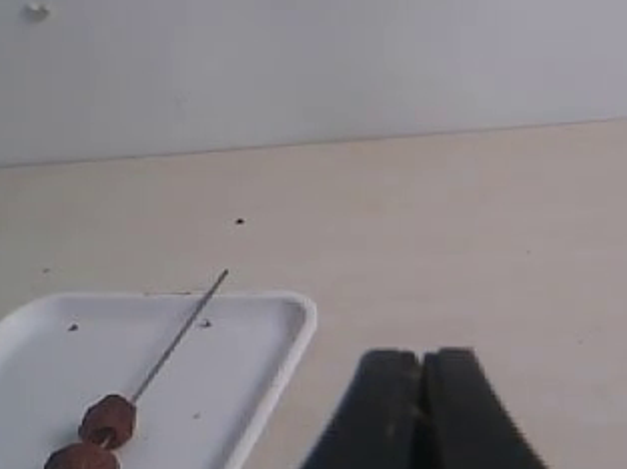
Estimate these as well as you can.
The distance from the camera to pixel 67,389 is 54.5 centimetres.
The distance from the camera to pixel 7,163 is 86.8 centimetres.
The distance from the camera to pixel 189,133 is 79.6 centimetres.
